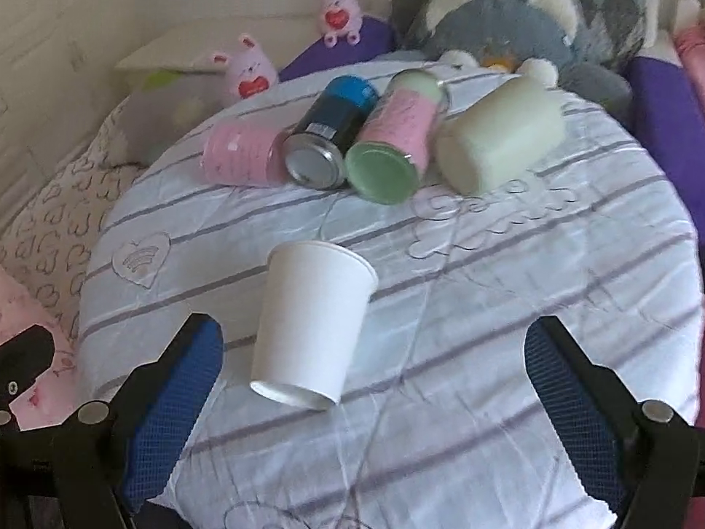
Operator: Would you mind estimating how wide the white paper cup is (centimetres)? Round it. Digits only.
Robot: 6
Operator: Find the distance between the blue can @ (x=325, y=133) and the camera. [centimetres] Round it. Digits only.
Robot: 38
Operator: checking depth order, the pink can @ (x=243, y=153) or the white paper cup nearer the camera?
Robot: white paper cup
